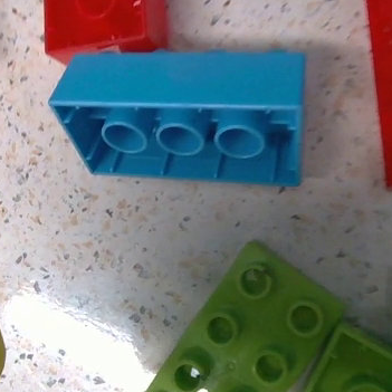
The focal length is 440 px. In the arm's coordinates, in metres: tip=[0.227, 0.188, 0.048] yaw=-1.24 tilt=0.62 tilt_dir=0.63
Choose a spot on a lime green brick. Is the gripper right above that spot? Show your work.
Lime green brick: pixel (242, 353)
Where the gripper would land: (238, 312)
Error right in the image ~ 0.001 m
Error up in the image ~ -0.011 m
Image right, in the arm's axes = (cos(yaw), sin(yaw)) = (cos(-1.24), sin(-1.24)) = (0.325, -0.946)
Image up, in the arm's axes = (-sin(yaw), cos(yaw)) = (0.946, 0.325)
Move = error right * image right + error up * image up = 0.001 * (0.325, -0.946) + (-0.011) * (0.946, 0.325) = (-0.010, -0.005) m
Goal = tip + move = (0.227, 0.188) + (-0.010, -0.005) = (0.217, 0.183) m
Length of the move = sqrt((-0.010)**2 + (-0.005)**2) = 0.011 m
Lined up (within 0.02 m)? 0.011 < 0.02, so yes
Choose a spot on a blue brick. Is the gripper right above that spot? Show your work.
Blue brick: pixel (187, 120)
Where the gripper would land: (238, 312)
Error right in the image ~ -0.009 m
Error up in the image ~ 0.051 m
Image right, in the arm's axes = (cos(yaw), sin(yaw)) = (cos(-1.24), sin(-1.24)) = (0.325, -0.946)
Image up, in the arm's axes = (-sin(yaw), cos(yaw)) = (0.946, 0.325)
Move = error right * image right + error up * image up = -0.009 * (0.325, -0.946) + 0.051 * (0.946, 0.325) = (0.045, 0.025) m
Goal = tip + move = (0.227, 0.188) + (0.045, 0.025) = (0.272, 0.213) m
Length of the move = sqrt(0.045**2 + 0.025**2) = 0.051 m
Lined up (within 0.02 m)? 0.051 >= 0.02, so no
